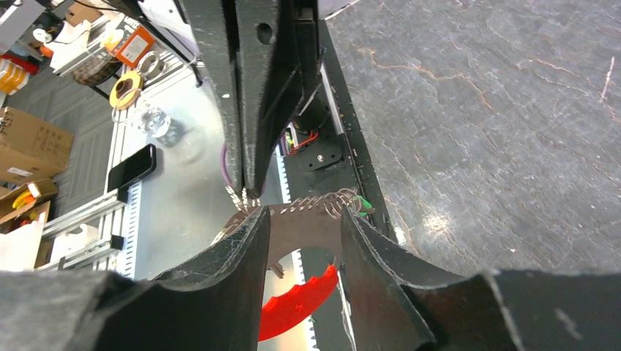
camera range to the spot at pixel (206, 31): 141 mm
the spot at pixel (352, 72) distance from viewpoint: 574 mm
the spot at pixel (71, 260) minus the spot at pixel (314, 119) depth: 138 mm
